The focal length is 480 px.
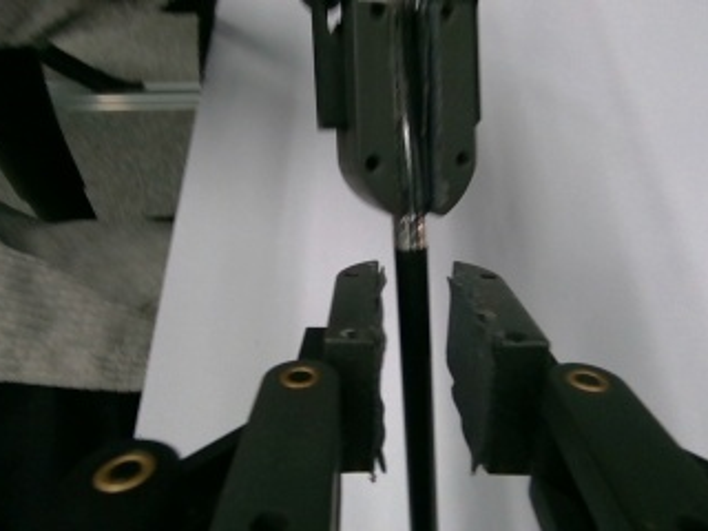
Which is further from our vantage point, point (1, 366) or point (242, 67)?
point (242, 67)

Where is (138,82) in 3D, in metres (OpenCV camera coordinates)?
(-0.457, -0.387, 1.026)

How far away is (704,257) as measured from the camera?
218 mm

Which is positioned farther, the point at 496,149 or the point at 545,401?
the point at 496,149

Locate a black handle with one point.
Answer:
(412,375)

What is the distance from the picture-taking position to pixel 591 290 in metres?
0.21

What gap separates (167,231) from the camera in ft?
1.10

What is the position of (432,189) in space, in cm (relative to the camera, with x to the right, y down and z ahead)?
(1.3, -1.3, 7.9)

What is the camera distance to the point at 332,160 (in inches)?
9.91

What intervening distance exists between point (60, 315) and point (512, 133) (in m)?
0.26

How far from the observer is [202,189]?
245 mm

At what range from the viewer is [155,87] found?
1.03 metres

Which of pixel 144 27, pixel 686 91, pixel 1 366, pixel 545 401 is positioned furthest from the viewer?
pixel 144 27

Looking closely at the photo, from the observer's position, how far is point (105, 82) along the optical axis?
99.9 centimetres

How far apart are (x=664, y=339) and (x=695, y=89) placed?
0.17 metres

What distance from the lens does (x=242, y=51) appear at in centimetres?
29.5

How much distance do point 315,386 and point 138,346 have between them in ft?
0.77

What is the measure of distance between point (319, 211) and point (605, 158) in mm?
152
